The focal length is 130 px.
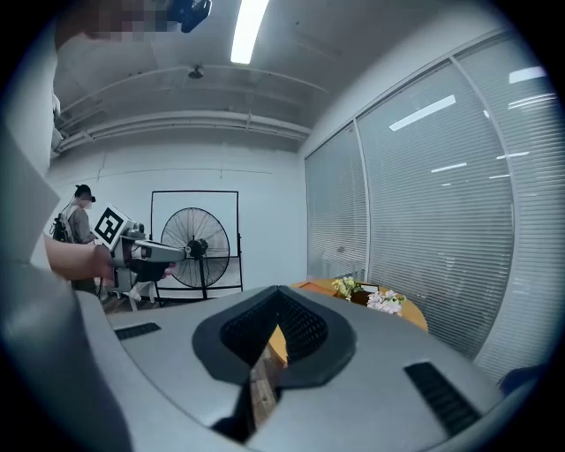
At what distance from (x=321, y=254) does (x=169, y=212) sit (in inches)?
88.05

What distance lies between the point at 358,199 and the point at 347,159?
49.4 cm

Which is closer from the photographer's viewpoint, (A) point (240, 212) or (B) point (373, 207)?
(B) point (373, 207)

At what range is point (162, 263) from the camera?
206mm

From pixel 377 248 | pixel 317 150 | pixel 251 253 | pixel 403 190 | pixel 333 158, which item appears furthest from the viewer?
pixel 251 253

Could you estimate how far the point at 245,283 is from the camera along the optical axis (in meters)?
2.124

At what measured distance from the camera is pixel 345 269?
1.409m

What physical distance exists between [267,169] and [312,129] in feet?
3.410

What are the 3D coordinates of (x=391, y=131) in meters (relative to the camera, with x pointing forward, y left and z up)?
(0.808, -0.940, 0.795)

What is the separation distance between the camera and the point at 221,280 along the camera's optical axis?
1.873 metres

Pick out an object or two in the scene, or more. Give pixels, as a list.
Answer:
- table [406, 310]

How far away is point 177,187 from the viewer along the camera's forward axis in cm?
174.5

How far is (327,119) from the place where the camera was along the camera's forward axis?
5.053 feet

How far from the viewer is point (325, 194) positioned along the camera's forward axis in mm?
1762

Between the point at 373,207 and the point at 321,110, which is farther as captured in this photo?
the point at 321,110

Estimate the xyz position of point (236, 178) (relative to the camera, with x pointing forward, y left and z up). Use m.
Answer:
(2.084, 0.756, 0.746)

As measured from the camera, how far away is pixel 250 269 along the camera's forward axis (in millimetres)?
2144

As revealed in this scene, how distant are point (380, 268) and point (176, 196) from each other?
8.242ft
